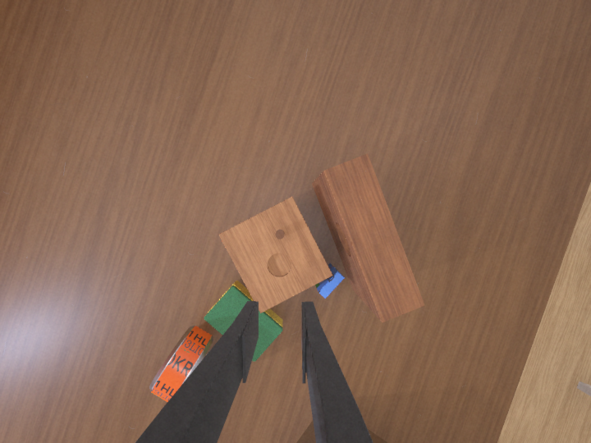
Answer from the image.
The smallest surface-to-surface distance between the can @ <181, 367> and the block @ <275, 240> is 0.08 metres.
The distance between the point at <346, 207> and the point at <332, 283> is 0.11 metres.
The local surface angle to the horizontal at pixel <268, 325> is 0°.
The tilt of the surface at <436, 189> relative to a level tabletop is 0°.
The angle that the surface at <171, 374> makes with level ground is 9°.
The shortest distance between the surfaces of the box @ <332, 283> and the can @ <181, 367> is 0.15 metres.
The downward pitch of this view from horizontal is 87°.
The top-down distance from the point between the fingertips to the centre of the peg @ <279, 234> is 0.04 metres.
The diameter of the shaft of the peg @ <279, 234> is 0.01 metres.
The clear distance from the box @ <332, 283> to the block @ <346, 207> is 0.01 metres.
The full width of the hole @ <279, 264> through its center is 0.03 metres.
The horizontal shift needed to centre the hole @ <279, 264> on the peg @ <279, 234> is 0.04 metres.
